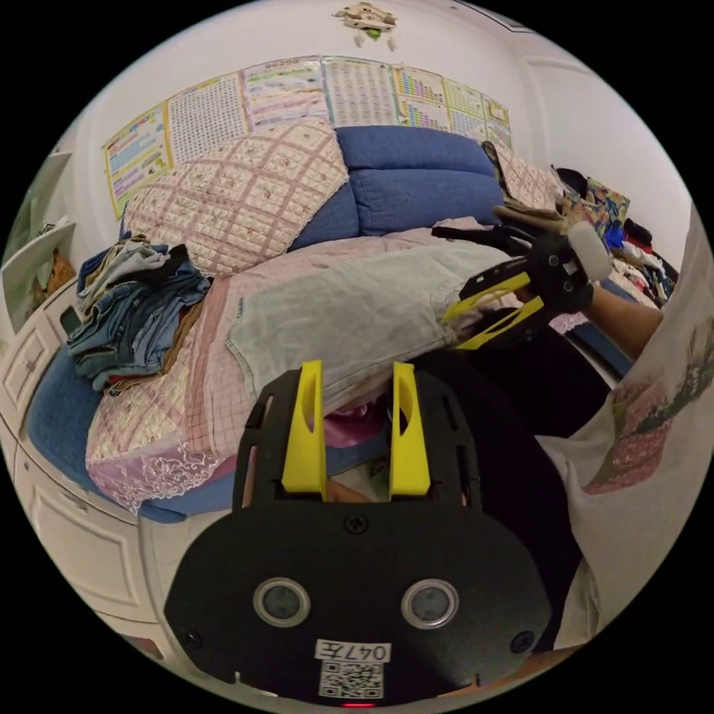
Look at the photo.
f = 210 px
Along the camera's viewing axis, pixel (352, 332) is 47cm out.
The camera sees pixel (358, 312) at a depth of 51cm.
Judging by eye, pixel (433, 232) is 105cm from the camera.
Seen from the camera, pixel (194, 346) lies at a depth of 54cm.
Looking at pixel (364, 375) and pixel (491, 214), what sits nearer the lens is pixel (364, 375).
